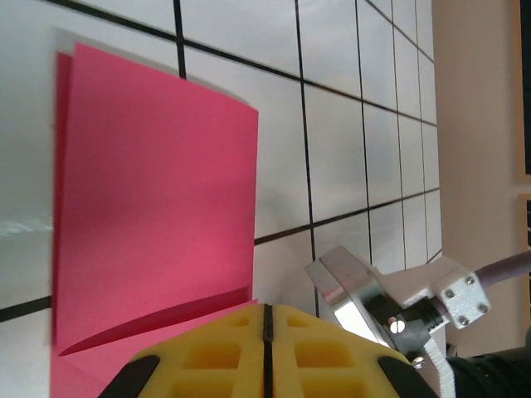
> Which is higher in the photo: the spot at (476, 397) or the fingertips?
the fingertips
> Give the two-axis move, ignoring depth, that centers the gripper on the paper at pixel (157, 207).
5cm to the left / 1cm up
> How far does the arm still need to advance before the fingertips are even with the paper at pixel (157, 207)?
approx. 5cm
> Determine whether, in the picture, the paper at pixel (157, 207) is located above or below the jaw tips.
above
